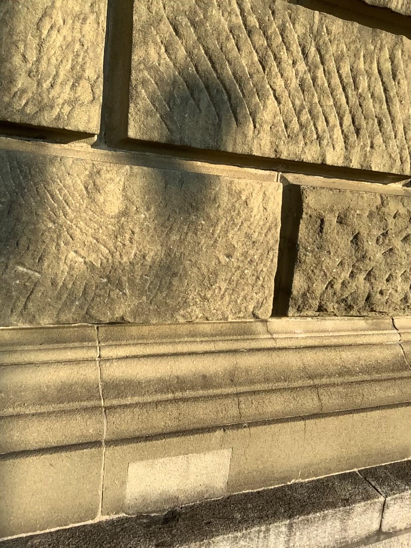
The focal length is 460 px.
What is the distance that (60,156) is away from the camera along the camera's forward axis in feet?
3.85

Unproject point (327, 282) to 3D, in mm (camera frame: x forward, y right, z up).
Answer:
(1570, 423, -50)

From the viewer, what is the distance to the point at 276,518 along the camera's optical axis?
134 cm

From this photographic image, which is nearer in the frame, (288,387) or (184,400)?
(184,400)

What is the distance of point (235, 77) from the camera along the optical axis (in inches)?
50.5

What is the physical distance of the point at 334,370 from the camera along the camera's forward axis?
1.60 metres

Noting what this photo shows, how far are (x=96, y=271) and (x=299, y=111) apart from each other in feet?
2.54

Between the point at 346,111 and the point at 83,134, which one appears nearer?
the point at 83,134

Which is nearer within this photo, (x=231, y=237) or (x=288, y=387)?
(x=231, y=237)

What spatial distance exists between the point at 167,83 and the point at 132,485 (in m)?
1.11

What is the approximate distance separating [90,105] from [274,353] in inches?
38.1

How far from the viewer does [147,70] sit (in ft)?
3.90

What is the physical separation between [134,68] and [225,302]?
705 mm

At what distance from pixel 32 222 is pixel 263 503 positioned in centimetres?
104

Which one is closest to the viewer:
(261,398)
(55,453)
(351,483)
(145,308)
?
(55,453)

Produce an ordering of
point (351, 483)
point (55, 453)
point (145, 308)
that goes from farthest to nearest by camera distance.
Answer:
point (351, 483) → point (145, 308) → point (55, 453)

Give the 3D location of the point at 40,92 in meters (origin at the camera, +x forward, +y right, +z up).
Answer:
(1.11, -0.40, 0.43)

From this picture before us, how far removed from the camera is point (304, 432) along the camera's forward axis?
1.50m

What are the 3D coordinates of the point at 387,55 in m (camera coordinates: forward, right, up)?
(1.49, 0.60, 0.69)

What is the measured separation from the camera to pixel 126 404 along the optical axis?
1.27 m

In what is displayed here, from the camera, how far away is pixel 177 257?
133 cm

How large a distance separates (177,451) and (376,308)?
0.88 meters

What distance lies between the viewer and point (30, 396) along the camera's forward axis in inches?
47.1
